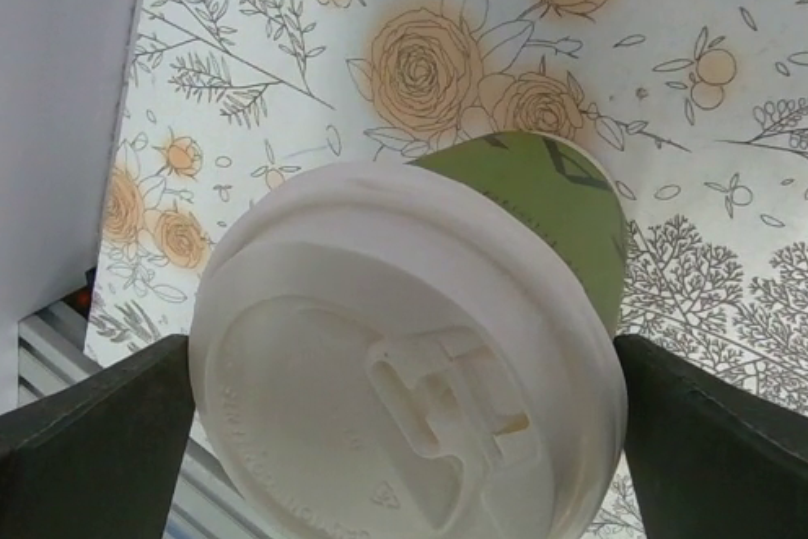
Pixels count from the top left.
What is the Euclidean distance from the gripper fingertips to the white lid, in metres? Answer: Something like 0.028 metres.
